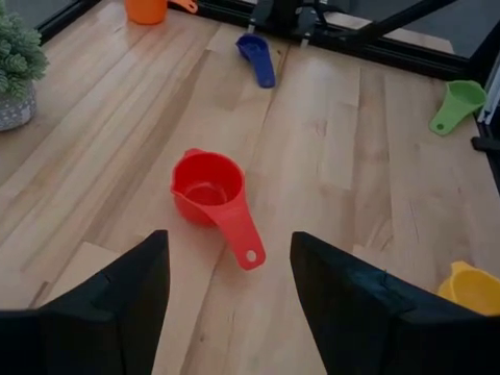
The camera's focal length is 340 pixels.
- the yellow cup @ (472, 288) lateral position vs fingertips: 26 cm to the right
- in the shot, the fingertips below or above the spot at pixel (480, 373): above
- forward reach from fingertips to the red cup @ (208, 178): 28 cm
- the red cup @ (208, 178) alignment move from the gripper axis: 1 cm to the left, then 7 cm down
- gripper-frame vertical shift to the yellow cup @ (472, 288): 15 cm down
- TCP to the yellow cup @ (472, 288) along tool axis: 19 cm
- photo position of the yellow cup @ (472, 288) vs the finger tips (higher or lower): lower
